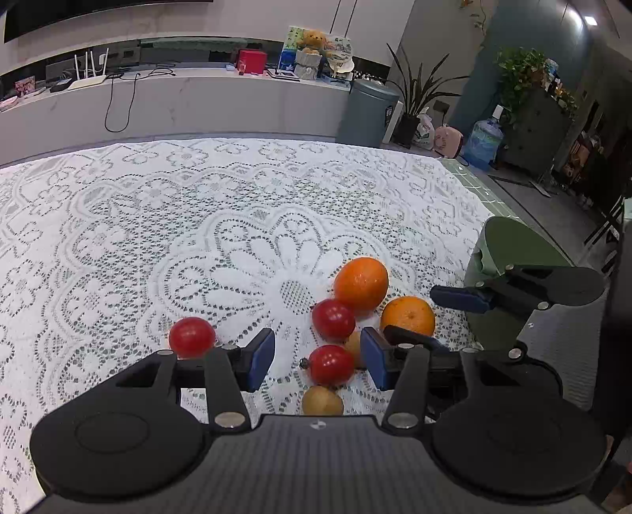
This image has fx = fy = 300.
<question>Given the brown fruit located at x=319, y=400 and the orange located at x=360, y=284, return the one farther from the camera.</question>
<answer>The orange</answer>
<question>Do you know how wide the orange located at x=360, y=284 is?</question>
<answer>About 4.2cm</answer>
